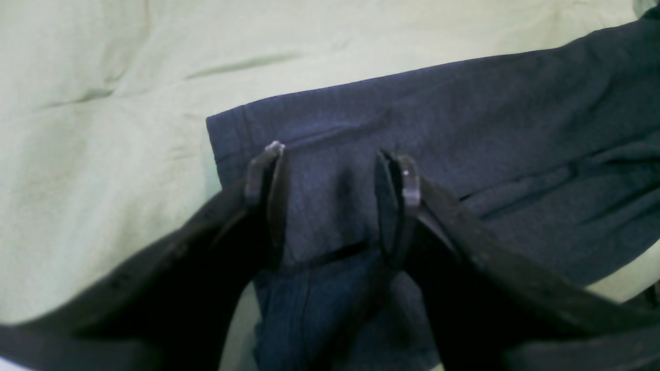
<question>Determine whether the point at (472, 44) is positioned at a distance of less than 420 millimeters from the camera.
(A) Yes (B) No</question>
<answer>(A) Yes</answer>
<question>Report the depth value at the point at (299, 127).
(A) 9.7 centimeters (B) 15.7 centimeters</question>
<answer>(B) 15.7 centimeters</answer>
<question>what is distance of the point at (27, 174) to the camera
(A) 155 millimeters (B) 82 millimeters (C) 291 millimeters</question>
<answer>(A) 155 millimeters</answer>
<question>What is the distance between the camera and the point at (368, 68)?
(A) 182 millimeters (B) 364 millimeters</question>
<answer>(A) 182 millimeters</answer>
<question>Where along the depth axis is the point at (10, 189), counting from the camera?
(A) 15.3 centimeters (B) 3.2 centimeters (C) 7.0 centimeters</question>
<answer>(A) 15.3 centimeters</answer>
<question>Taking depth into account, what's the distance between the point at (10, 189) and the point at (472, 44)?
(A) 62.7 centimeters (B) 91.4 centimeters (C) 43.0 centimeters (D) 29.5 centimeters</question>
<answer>(D) 29.5 centimeters</answer>
